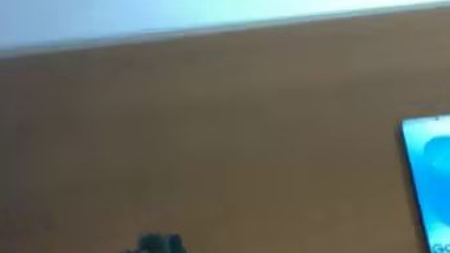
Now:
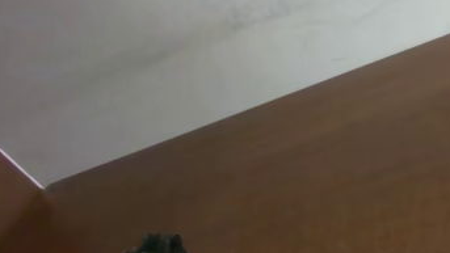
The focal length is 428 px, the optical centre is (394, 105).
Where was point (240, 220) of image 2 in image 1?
[96, 182]
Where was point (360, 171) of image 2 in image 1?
[244, 150]
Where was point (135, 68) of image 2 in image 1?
out of view
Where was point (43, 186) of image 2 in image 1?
out of view
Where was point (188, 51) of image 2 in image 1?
out of view
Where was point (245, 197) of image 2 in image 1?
[105, 153]
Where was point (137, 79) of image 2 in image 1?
out of view
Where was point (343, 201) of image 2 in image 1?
[221, 182]
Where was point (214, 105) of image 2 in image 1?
[70, 22]
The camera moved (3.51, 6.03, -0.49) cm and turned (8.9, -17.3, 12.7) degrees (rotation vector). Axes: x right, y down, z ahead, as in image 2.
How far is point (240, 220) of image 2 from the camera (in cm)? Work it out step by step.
In image 1: (96, 182)
Lens distortion: small
With the camera's turn undone = (96, 182) rotated by (-8.9, 17.3, -12.7) degrees = (276, 283)
Shift in y = 283 - 220 = 63 px
Pixels from centre = 283 - 105 = 178 px
Depth = (focal length * move down - pixels from centre * move ahead) / shift = (428 * 6.03 - 178 * (-0.49)) / 63 = (2580.84 - (-87.22)) / 63 = 2668.06 / 63 = 42.4 cm
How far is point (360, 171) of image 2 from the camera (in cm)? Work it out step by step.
In image 1: (244, 150)
Lens distortion: small
With the camera's turn undone = (244, 150) rotated by (-8.9, 17.3, -12.7) degrees = (396, 232)
Shift in y = 232 - 171 = 61 px
Pixels from centre = 232 - 105 = 127 px
Depth = (focal length * move down - pixels from centre * move ahead) / shift = (428 * 6.03 - 127 * (-0.49)) / 61 = (2580.84 - (-62.23)) / 61 = 2643.07 / 61 = 43.3 cm
